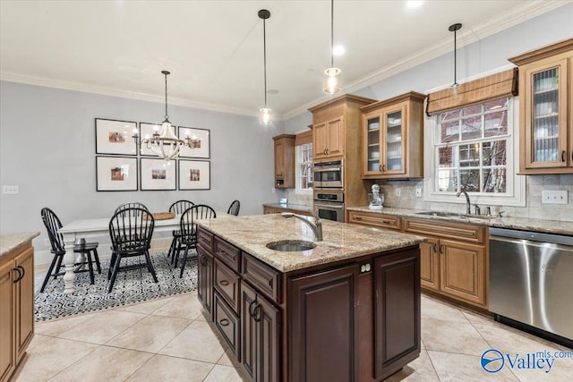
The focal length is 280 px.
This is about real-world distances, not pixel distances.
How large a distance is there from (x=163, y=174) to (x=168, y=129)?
61.8 inches

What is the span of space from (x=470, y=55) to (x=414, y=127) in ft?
3.04

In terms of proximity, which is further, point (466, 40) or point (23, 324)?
point (466, 40)

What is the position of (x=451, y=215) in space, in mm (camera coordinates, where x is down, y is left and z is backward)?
(275, -1876, -3127)

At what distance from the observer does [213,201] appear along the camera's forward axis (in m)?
5.58

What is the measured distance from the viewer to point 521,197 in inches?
106

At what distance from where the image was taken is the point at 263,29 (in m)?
2.94

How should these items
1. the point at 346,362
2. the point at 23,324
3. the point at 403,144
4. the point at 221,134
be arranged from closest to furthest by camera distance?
the point at 346,362 < the point at 23,324 < the point at 403,144 < the point at 221,134

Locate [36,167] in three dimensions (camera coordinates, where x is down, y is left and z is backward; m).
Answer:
(-0.35, 3.79, -4.17)

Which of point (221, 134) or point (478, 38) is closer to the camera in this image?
point (478, 38)

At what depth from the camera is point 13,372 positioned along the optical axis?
1766 mm

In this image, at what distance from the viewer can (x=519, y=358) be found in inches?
76.9

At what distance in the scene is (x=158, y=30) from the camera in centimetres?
295

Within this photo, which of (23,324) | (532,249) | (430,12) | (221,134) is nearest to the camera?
(23,324)

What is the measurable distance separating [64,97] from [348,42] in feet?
14.4

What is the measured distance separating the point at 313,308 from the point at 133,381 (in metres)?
1.36

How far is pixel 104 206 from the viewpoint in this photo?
4.63 meters

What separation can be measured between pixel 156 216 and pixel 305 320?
325cm

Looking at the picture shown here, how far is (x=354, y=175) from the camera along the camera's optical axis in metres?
3.93

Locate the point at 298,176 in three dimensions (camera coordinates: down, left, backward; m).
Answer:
(-0.31, -0.26, -5.95)

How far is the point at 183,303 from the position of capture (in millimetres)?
2879

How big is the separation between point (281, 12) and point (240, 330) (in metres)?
2.76

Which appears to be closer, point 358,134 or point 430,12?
point 430,12
